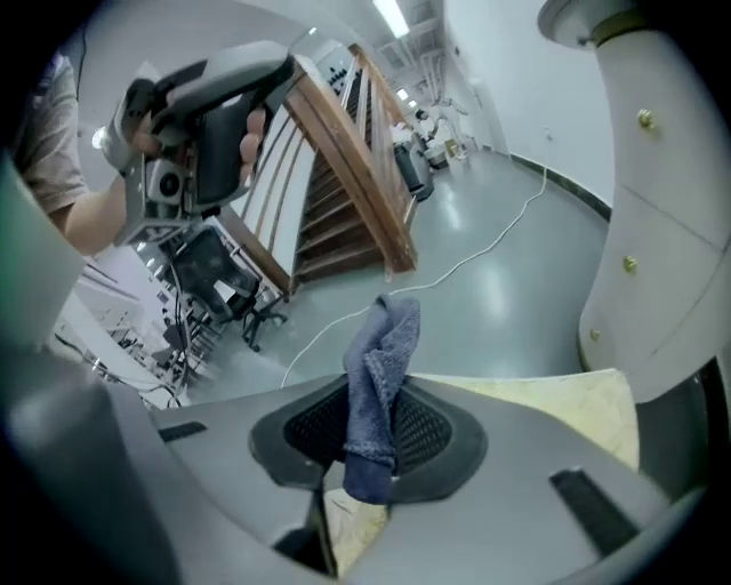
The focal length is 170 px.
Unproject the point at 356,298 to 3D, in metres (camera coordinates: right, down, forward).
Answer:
(-0.096, 0.043, 1.137)

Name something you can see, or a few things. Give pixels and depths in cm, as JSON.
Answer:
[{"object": "wooden staircase", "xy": [354, 170], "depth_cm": 71.5}]

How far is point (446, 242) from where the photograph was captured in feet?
3.528

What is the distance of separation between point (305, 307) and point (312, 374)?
68.0cm

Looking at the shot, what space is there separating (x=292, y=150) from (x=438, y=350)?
303.1cm

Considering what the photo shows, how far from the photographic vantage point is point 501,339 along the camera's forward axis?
1.726 feet

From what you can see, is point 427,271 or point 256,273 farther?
point 256,273

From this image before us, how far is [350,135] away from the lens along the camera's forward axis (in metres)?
0.606

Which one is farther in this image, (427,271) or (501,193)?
(501,193)

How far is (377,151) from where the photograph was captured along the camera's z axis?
1.063 m

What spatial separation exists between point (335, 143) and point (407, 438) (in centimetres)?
95.8

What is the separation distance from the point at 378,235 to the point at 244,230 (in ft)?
4.603

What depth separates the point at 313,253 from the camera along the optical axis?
175.9cm

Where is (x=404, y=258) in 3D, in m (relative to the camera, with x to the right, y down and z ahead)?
(0.201, -0.201, 1.018)

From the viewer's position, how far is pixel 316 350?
97.3 cm

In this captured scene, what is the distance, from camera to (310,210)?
6.280 ft

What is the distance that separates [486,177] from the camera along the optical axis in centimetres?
152.8

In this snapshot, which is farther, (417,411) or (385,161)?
(385,161)
